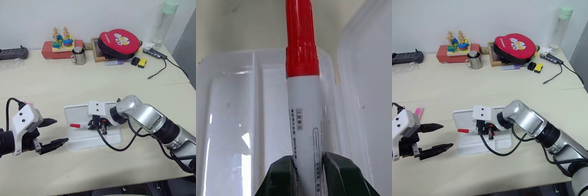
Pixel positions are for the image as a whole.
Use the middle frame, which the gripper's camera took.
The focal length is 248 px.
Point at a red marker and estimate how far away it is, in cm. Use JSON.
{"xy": [305, 142], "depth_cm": 9.4}
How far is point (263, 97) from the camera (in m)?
0.18
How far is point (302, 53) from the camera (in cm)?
9.2
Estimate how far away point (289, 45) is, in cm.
9.4
